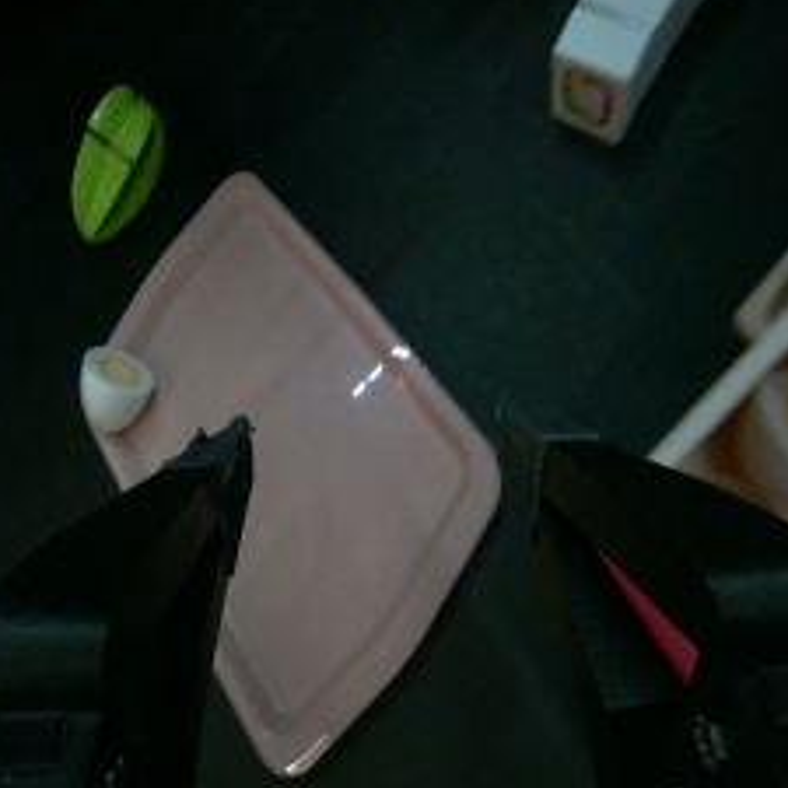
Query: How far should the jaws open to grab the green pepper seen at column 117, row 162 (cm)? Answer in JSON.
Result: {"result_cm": 5}
